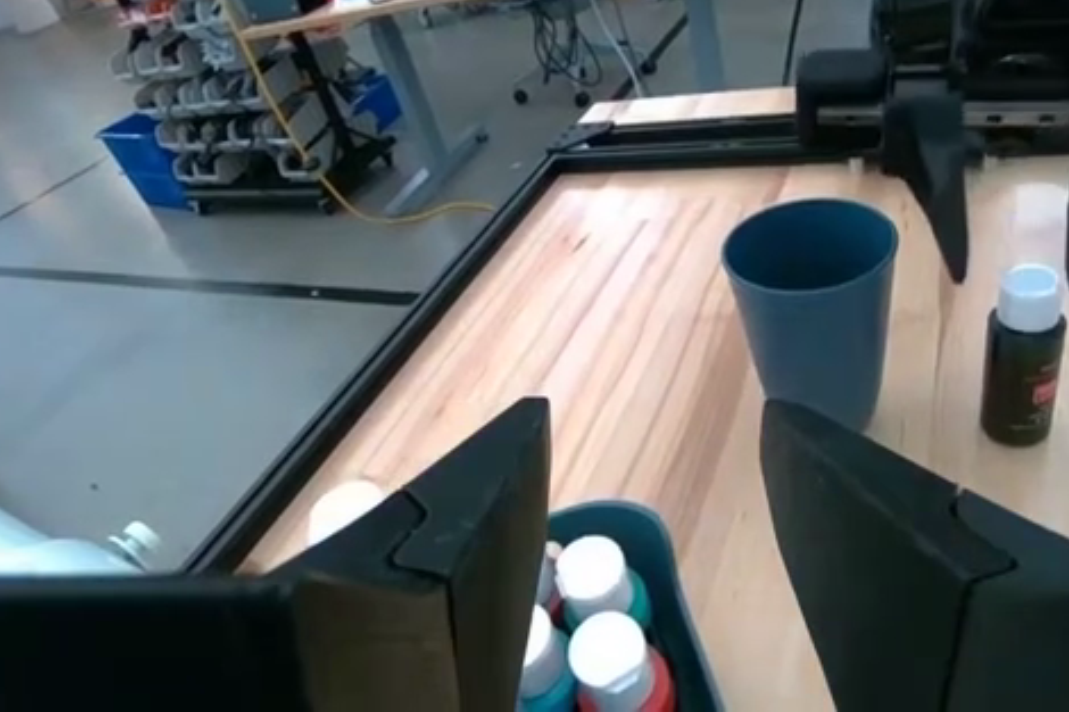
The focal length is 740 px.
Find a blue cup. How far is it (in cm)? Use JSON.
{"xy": [810, 249], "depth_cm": 42.0}
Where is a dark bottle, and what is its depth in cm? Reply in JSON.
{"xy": [1024, 324], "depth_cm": 35.5}
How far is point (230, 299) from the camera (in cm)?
283.0
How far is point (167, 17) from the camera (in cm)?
296.1
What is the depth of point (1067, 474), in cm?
37.8
